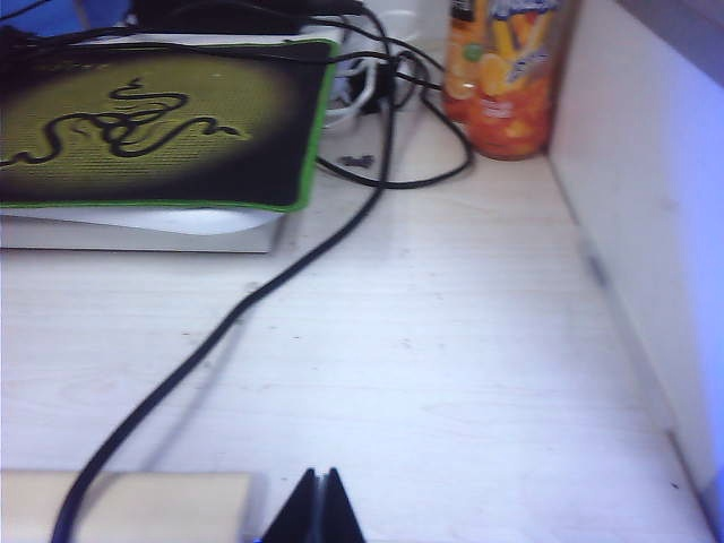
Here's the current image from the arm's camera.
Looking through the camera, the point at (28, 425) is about 24 centimeters away.
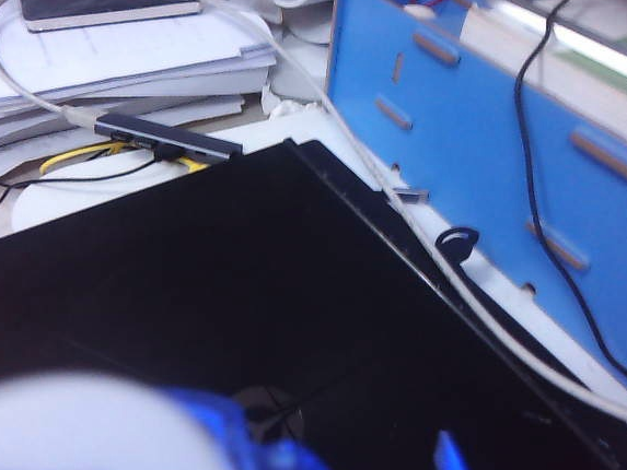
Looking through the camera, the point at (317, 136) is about 44 centimeters away.
